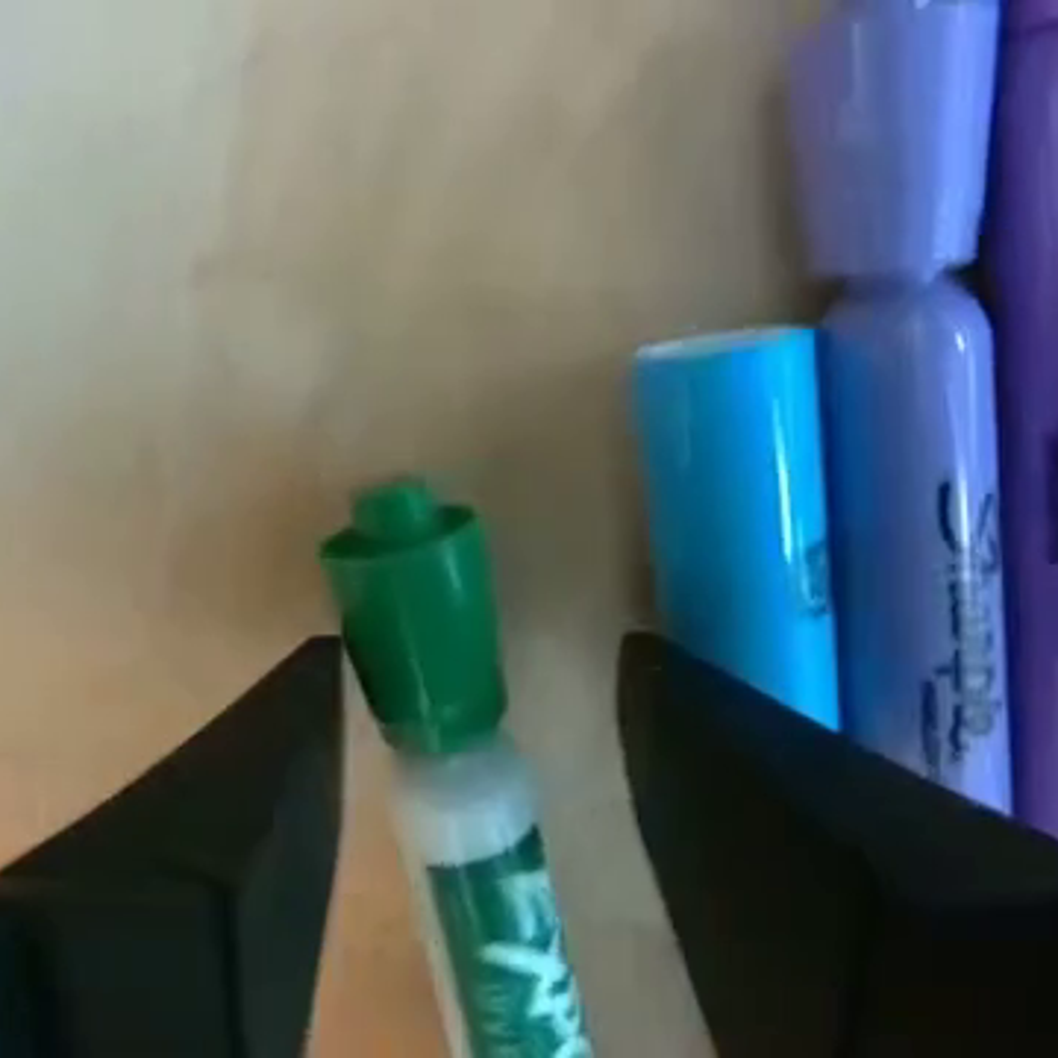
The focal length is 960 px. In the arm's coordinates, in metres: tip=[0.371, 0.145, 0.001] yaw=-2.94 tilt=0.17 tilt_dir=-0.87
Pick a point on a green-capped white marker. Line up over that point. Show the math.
Green-capped white marker: at (404, 562)
Where the gripper would land: (501, 686)
Error right in the image: about -0.010 m
Error up in the image: about 0.017 m
Image right, in the arm's axes = (cos(yaw), sin(yaw)) = (cos(-2.94), sin(-2.94)) = (-0.980, -0.200)
Image up, in the arm's axes = (-sin(yaw), cos(yaw)) = (0.200, -0.980)
Move = error right * image right + error up * image up = -0.010 * (-0.980, -0.200) + 0.017 * (0.200, -0.980) = (0.013, -0.015) m
New position = tip + move = (0.371, 0.145) + (0.013, -0.015) = (0.384, 0.130) m
Distance to move = sqrt(0.013^2 + (-0.015)^2) = 0.01985 m
Lined up to begin with (within 0.02 m)? 0.01985 < 0.02, so yes
